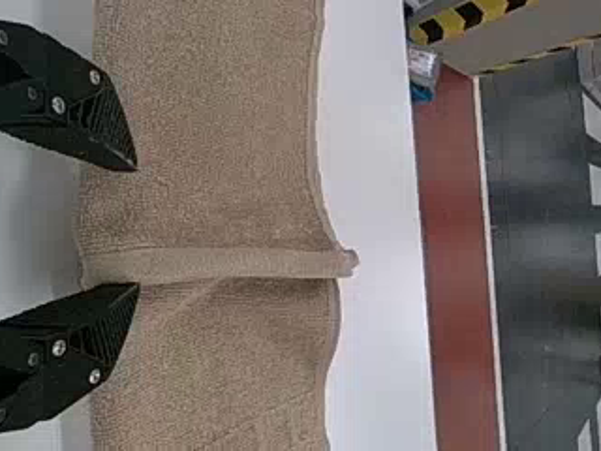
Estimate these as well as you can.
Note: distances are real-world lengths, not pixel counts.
measured distance the point at (231, 386) to the point at (489, 40) ... 2.42 m
the point at (442, 113) camera distance ... 2.41 m
measured distance the point at (554, 44) to the point at (547, 162) ... 2.16 m
distance from camera to the point at (417, 81) ... 2.00 m
the point at (449, 371) distance from lens ... 2.28 m
the point at (417, 81) ↔ the point at (442, 113) distance ... 0.49 m
the point at (554, 44) distance from lens ... 2.26 m
